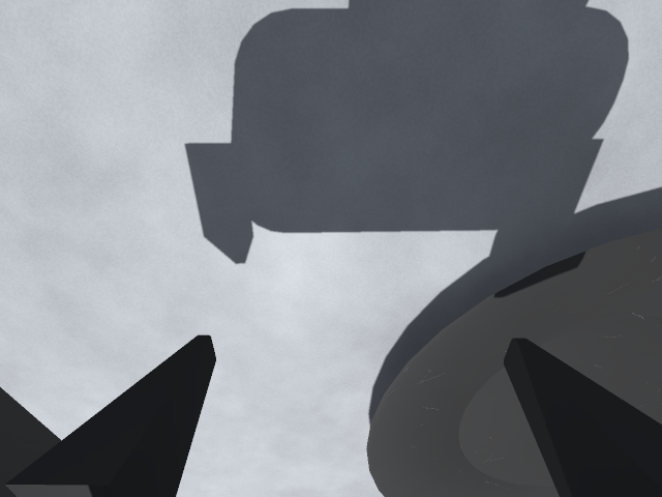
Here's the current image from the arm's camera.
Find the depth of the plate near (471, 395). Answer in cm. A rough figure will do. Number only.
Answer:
17
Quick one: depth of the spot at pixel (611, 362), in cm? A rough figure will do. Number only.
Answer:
16
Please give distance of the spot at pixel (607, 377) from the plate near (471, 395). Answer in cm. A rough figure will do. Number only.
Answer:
7
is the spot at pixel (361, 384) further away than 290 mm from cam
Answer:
no
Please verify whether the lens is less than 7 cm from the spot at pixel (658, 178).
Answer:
no
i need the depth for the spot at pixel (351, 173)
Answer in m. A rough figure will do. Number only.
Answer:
0.12
